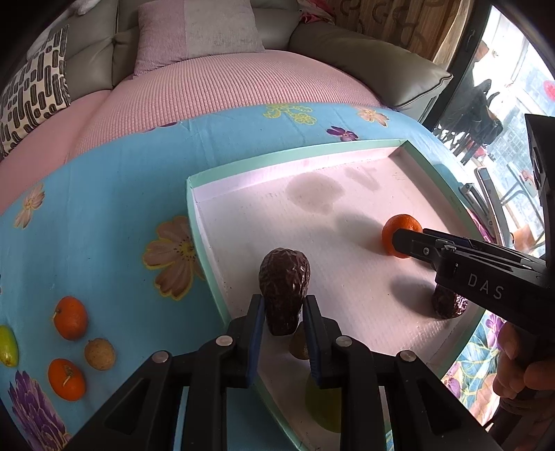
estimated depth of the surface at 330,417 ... 8.9 cm.
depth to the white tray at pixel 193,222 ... 13.5 cm.
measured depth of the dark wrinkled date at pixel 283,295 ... 11.9 cm.
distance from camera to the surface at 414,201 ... 22.0 cm.
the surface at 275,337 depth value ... 13.4 cm.
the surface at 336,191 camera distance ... 20.4 cm.
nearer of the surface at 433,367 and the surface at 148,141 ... The surface at 433,367.
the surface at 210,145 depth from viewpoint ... 21.6 cm.
